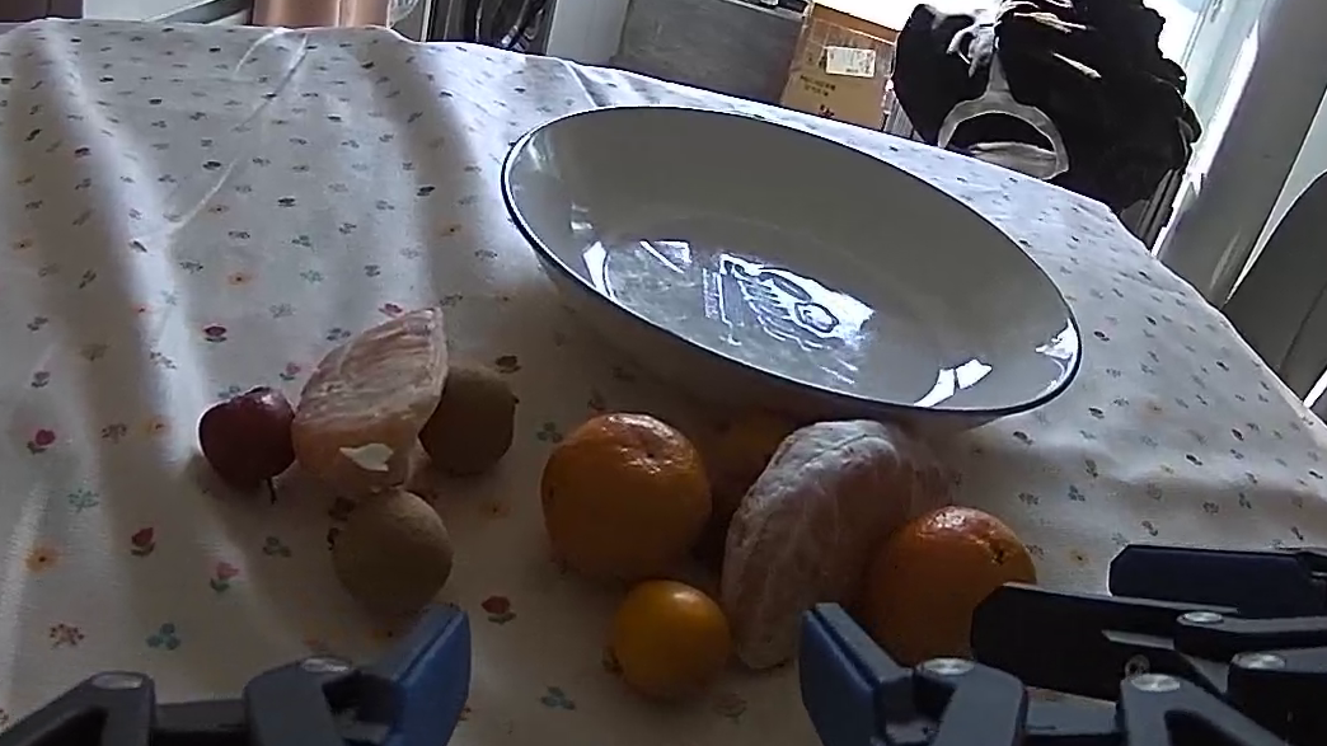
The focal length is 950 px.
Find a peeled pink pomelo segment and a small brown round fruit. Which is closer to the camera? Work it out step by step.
Peeled pink pomelo segment: pixel (370, 397), depth ~ 20.3 cm
Small brown round fruit: pixel (469, 431), depth ~ 22.5 cm
Depths: 20.3 < 22.5
Closer: peeled pink pomelo segment
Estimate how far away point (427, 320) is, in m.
0.235
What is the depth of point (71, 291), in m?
0.248
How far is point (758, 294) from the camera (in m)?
0.334
